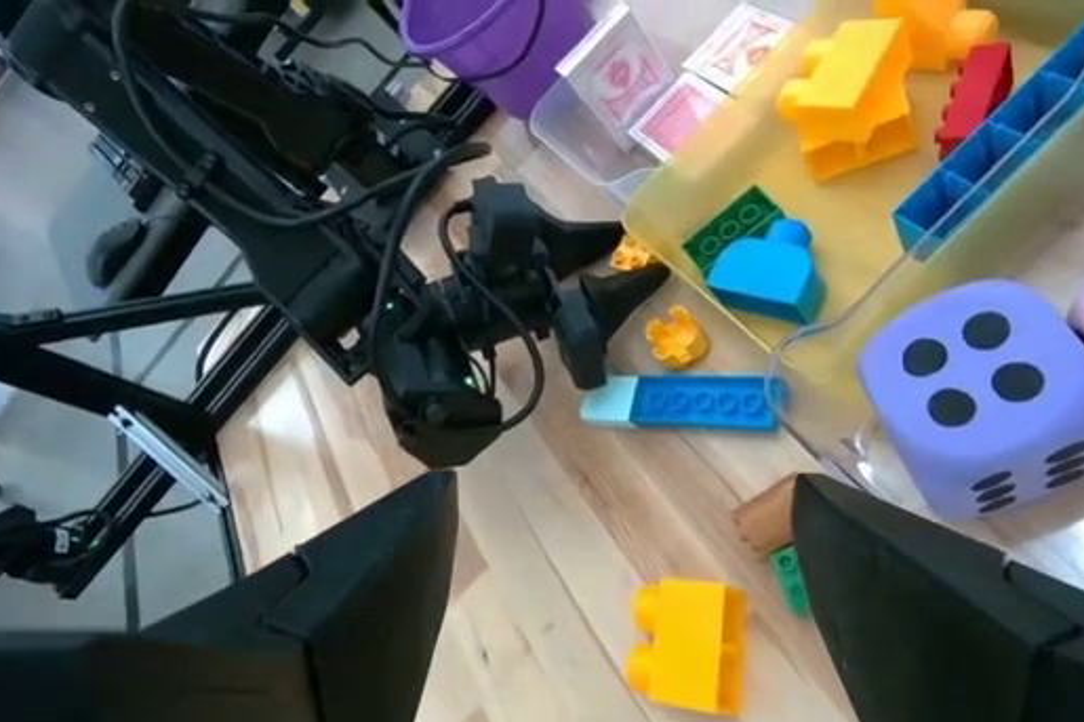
Prompt: With x increasing rightward in the image, would sorting the list [the green block at x=741, y=222, the red block at x=979, y=87] by ascending x leave it unchanged?
(a) yes
(b) no
Response: a

Prompt: If a sheet slid horizontally across the camera's lens and covered the purple die at x=994, y=400 before the orange block at x=685, y=670, which side did it come in from, right or left?
(a) right
(b) left
Response: a

Prompt: If x increases rightward in the image, is the image x of the purple die at x=994, y=400 minus the image x of the green block at x=741, y=222 negative or positive?
(a) positive
(b) negative
Response: a

Prompt: Which sits closer to the frame's right border: the orange block at x=685, y=670 or the red block at x=979, y=87?
(a) the orange block
(b) the red block
Response: b

Prompt: Printing this photo line by line beginning at the top, would the green block at x=741, y=222 start printing later than the red block at x=979, y=87?
(a) yes
(b) no
Response: a

